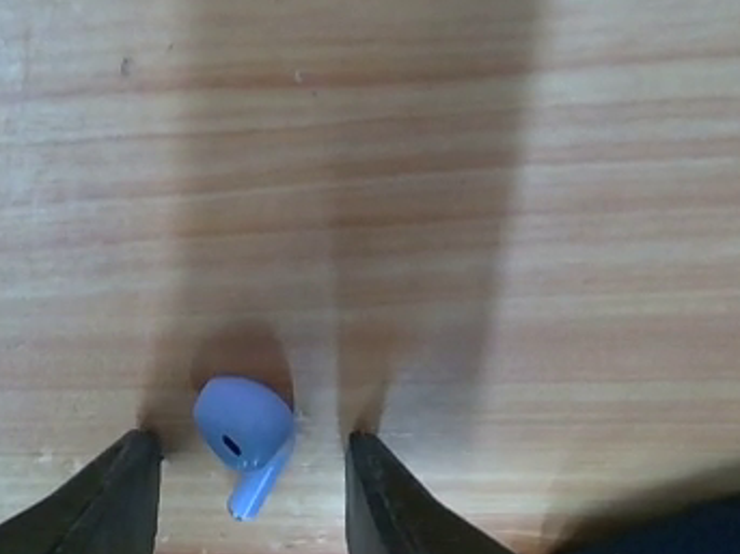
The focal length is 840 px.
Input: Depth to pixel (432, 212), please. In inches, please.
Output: About 4.9 inches
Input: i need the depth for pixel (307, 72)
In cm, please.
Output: About 11.1 centimeters
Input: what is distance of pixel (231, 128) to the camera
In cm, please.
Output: About 11.4 centimeters
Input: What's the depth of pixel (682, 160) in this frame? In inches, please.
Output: About 4.8 inches
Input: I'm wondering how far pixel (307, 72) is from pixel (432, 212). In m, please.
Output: About 0.027 meters
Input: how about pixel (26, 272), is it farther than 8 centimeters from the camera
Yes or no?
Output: Yes
